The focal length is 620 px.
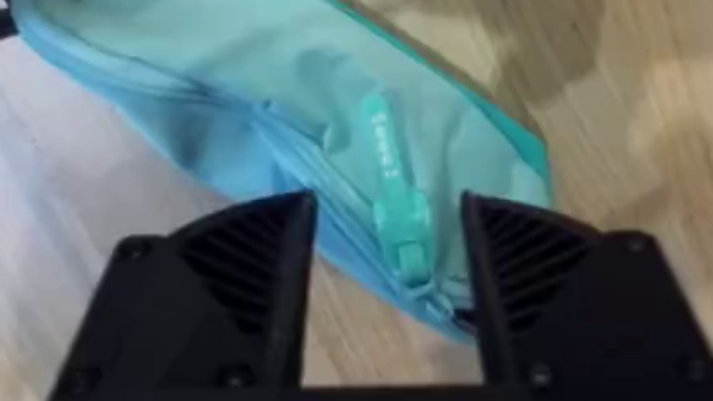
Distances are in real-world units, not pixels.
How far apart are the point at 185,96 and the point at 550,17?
151 mm

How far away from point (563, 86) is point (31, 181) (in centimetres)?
27.1

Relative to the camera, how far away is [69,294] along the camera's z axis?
13.84 inches

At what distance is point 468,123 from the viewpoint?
0.239 meters

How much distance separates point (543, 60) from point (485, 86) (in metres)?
0.027

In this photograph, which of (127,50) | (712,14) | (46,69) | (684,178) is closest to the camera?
(127,50)

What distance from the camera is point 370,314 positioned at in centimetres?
31.6

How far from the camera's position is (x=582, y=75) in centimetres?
25.8

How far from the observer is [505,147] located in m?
0.243

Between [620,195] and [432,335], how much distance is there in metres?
0.112

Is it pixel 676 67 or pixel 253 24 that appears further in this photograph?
pixel 676 67

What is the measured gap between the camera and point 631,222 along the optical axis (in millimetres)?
274

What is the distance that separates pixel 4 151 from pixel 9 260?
6.3 cm

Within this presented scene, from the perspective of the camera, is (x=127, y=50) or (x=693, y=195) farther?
(x=693, y=195)

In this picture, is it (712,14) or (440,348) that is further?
(440,348)

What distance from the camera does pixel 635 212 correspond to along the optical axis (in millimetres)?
272

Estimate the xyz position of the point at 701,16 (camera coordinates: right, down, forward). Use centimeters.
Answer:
(13.9, -7.4, 24.1)

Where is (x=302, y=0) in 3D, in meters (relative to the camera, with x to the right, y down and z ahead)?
(-0.020, -0.076, 0.235)

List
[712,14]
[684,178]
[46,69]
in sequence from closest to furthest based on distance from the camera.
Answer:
[712,14], [684,178], [46,69]

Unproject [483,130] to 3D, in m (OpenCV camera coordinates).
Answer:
(0.050, -0.027, 0.241)

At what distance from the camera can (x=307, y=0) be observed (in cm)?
23.5

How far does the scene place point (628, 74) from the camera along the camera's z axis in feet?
0.834

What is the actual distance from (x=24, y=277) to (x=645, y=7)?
34.1 centimetres
